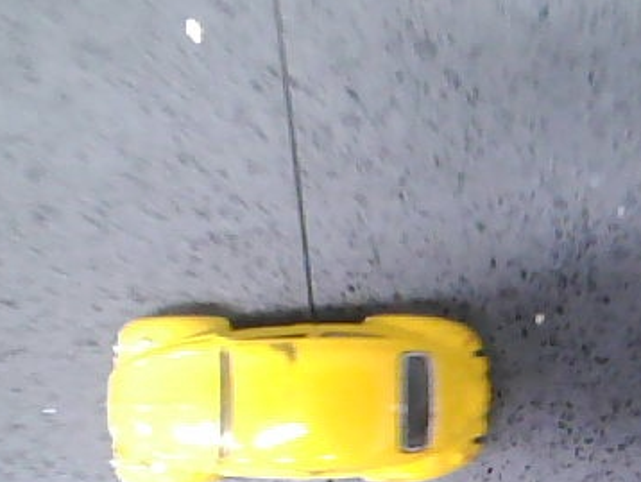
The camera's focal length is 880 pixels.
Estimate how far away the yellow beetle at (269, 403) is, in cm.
23.5
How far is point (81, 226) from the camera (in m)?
0.263
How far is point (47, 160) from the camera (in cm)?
26.4
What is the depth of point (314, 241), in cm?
26.4
